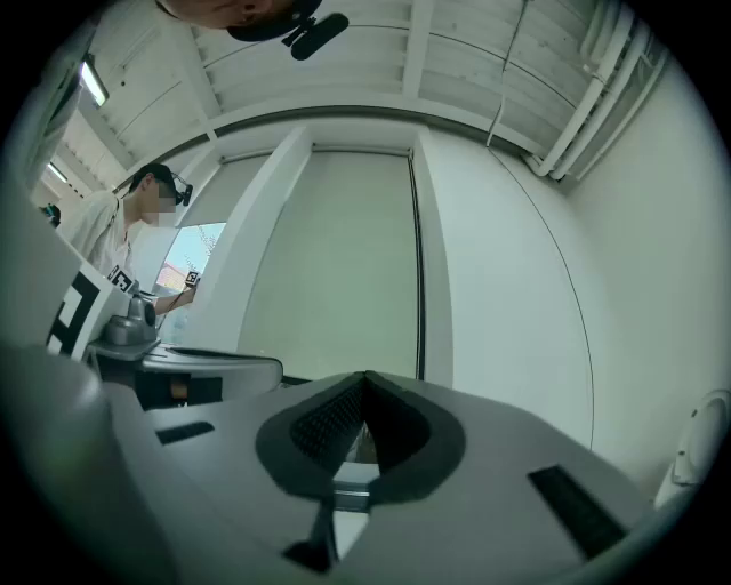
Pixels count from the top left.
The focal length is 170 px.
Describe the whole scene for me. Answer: A wide fisheye view looks past a grey gripper with dark jaws toward a white room with tall windows and shades. A person in a white top and dark cap stands at the left, and part of another head shows at the top. White beams and pipes run across the ceiling.
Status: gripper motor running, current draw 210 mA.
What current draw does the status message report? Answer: The reported current draw is 210 mA.
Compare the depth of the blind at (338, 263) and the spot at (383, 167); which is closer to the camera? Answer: the blind at (338, 263)
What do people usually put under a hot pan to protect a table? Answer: A trivet
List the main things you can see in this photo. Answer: Gripper jaws, people, covered windows, white walls, ceiling beams, pipes, lights
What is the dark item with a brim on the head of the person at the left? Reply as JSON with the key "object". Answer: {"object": "cap"}
